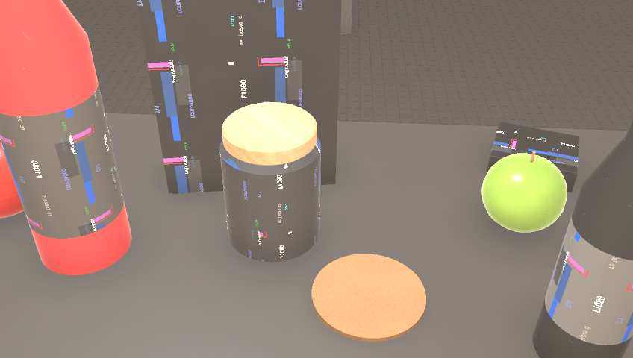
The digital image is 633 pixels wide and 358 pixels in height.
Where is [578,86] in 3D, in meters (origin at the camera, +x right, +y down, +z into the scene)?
(0.989, -0.351, 2.340)

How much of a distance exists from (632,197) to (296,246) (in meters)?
0.26

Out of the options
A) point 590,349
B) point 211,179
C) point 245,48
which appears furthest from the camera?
point 211,179

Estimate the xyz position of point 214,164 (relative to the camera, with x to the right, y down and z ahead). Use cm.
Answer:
(-9.6, -1.4, 58.1)

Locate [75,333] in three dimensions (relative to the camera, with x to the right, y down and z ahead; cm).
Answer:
(-17.8, 11.5, 45.8)

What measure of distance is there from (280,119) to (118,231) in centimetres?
16.4

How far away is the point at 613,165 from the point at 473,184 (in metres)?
0.26

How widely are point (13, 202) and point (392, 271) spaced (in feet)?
1.08

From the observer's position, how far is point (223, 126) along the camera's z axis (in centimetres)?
48.0

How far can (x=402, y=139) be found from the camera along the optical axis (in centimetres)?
67.9

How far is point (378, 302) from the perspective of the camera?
0.48m

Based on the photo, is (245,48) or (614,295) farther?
(245,48)

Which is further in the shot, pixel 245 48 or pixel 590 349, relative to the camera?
pixel 245 48

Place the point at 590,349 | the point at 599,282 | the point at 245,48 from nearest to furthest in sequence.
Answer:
the point at 599,282
the point at 590,349
the point at 245,48

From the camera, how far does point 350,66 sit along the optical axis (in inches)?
96.92

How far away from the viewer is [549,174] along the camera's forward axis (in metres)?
0.52

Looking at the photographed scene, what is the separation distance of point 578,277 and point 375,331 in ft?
0.49

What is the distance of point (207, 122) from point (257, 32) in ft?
0.32

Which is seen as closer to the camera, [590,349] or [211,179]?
[590,349]

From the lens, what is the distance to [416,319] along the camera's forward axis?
467mm

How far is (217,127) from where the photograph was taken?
1.830 ft

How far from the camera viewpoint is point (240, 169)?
466 mm

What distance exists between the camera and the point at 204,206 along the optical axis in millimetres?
582
